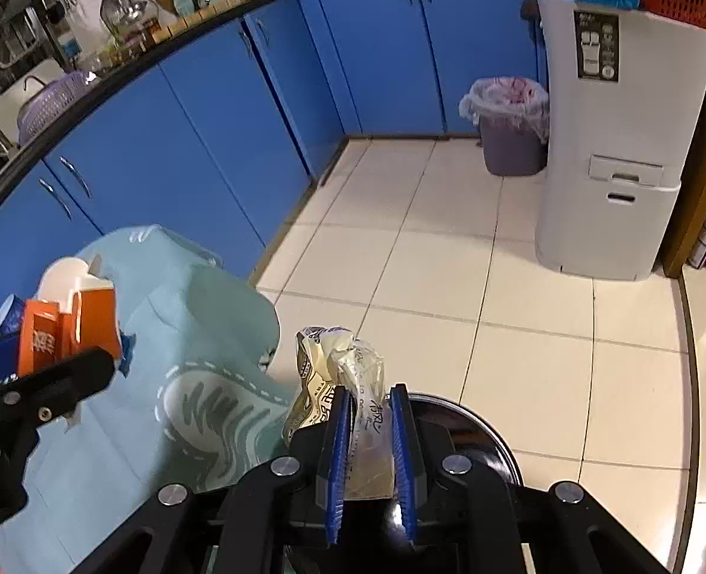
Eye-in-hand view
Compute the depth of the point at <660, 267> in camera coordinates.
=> 0.777 metres
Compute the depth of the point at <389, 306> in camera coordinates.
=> 0.973 metres
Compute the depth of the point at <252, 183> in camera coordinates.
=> 1.090 metres
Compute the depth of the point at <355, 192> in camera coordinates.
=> 1.332 metres
